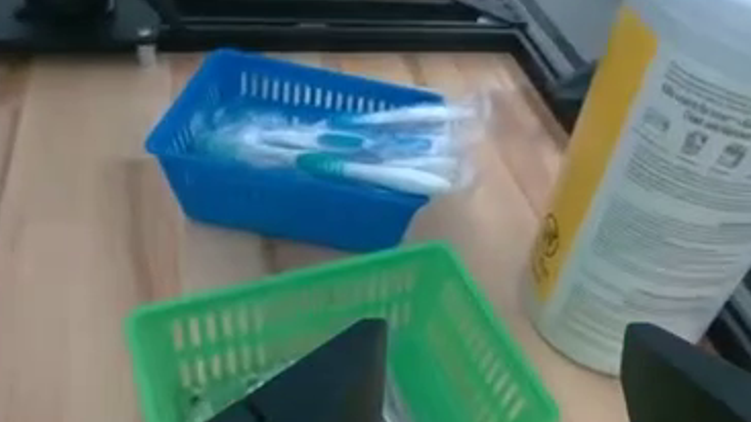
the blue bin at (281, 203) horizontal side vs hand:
left
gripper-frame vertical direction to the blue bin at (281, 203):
down
